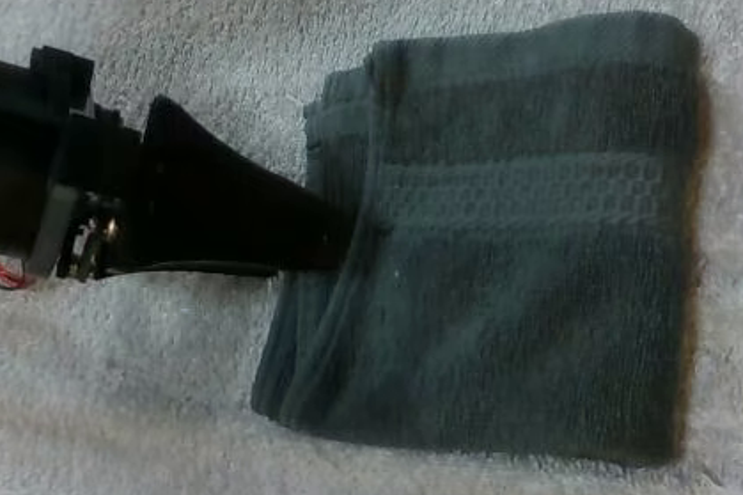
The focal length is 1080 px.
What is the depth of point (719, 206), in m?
0.385
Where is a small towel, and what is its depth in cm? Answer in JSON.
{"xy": [500, 314], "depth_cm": 40.3}
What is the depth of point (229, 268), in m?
0.418
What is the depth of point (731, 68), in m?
0.400
